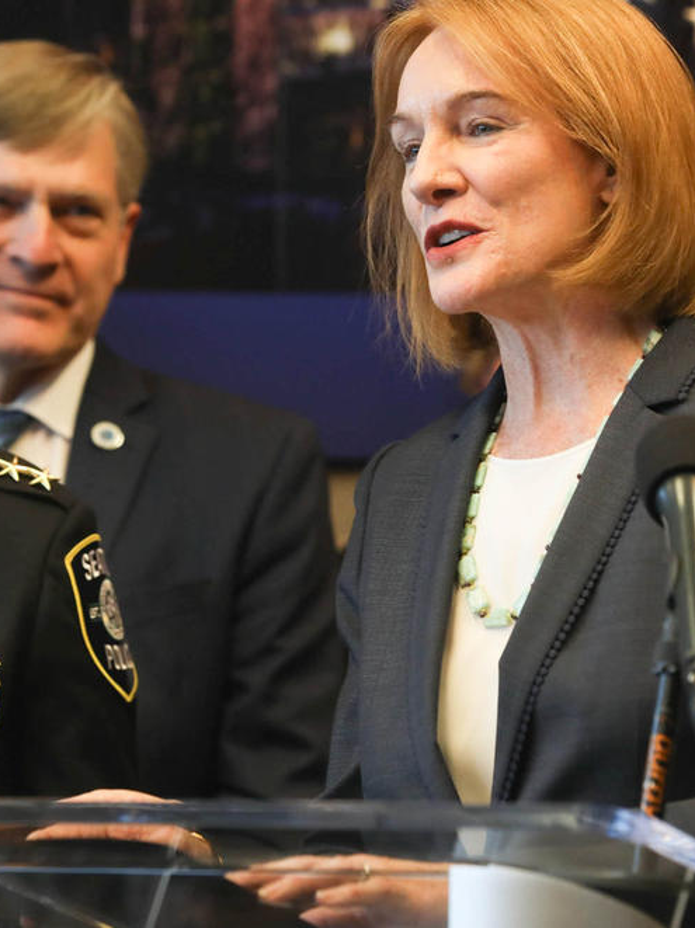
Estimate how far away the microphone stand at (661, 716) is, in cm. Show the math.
Edges: (674, 619), (651, 816)
True span ~ 15.4 cm
Span in pixels = sqrt((674 - 651)**2 + (816 - 619)**2) = 198 px
Focal length ~ 3950 px
Depth = focal length * true span / span in pixels = 3950 * 15.4 / 198 = 307.2 cm
